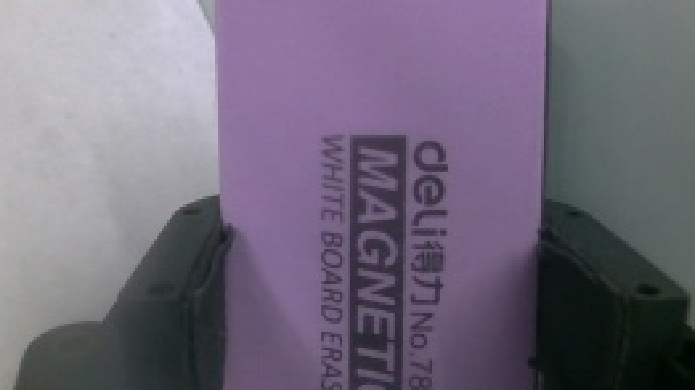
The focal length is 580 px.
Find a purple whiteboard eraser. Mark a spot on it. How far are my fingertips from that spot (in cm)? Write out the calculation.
Where the fingertips would meet: pixel (368, 237), depth ≈ 11.2 cm
Purple whiteboard eraser: pixel (383, 11), depth ≈ 8.1 cm
Ahead = object depth - fingertip depth = 8.1 - 11.2 = -3.1 cm
Right of the fingertips ≈ 0.0 cm
Down from the fingertips ≈ -3.3 cm
Distance = sqrt(ahead^2 + right^2 + down^2) = sqrt((-3.1)^2 + 0.0^2 + (-3.3)^2) = 4.5 cm
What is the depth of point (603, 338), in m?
0.070
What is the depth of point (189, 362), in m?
0.070
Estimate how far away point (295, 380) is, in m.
0.088
